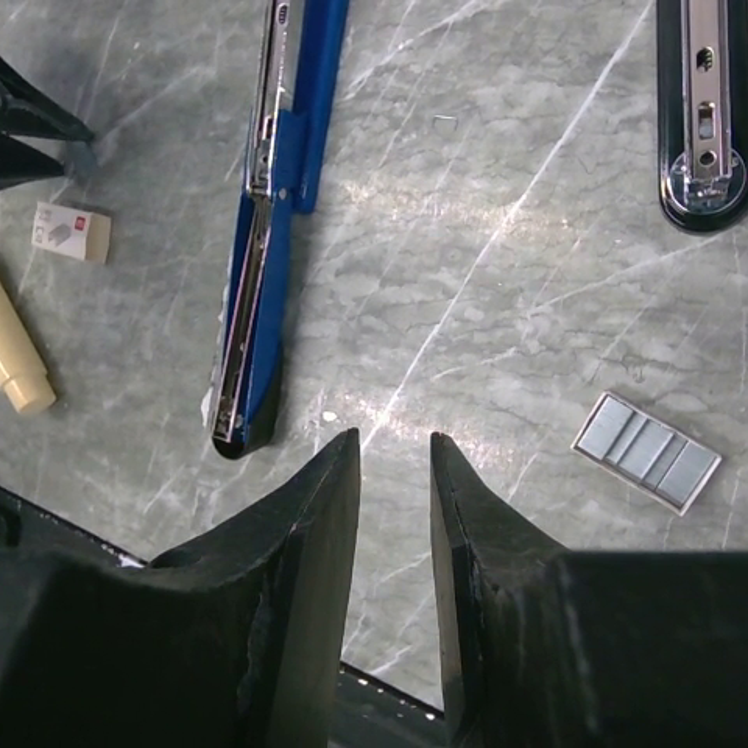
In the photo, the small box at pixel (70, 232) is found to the left of the gripper.
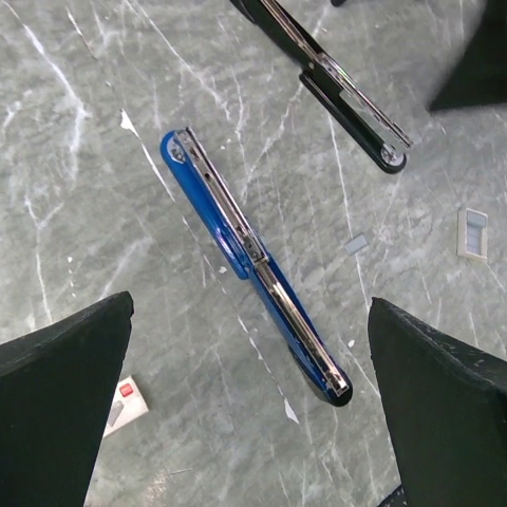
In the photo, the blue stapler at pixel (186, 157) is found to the left of the gripper.
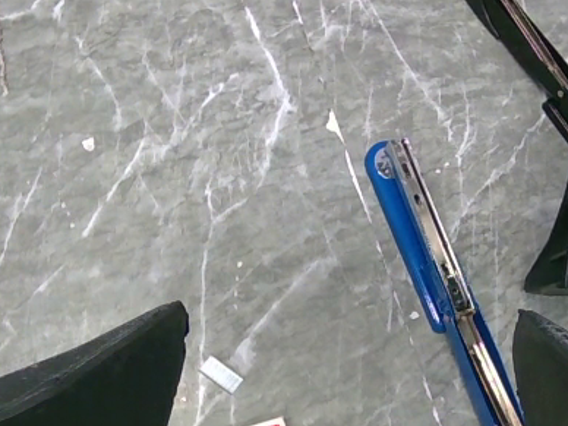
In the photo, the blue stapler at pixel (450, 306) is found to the right of the gripper.
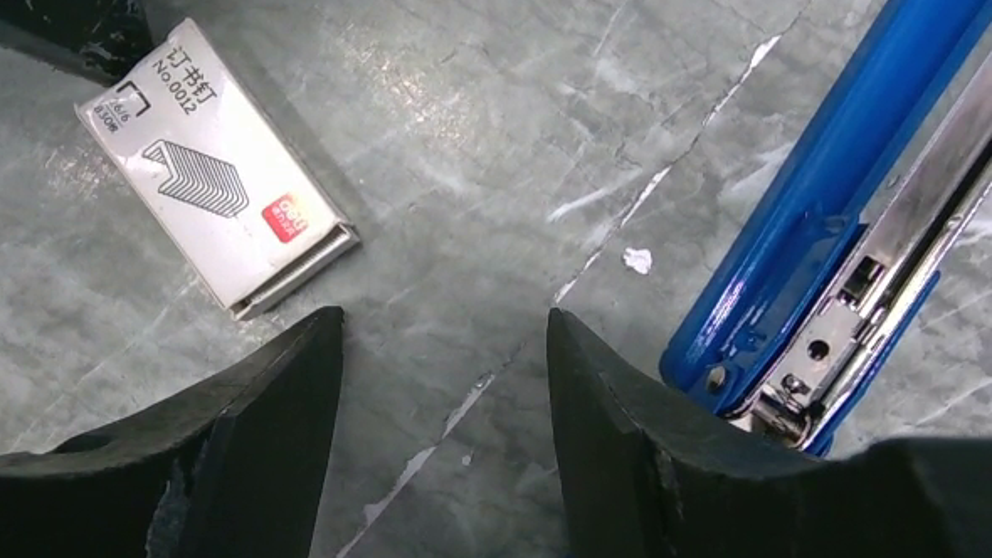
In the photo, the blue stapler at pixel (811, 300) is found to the right of the gripper.
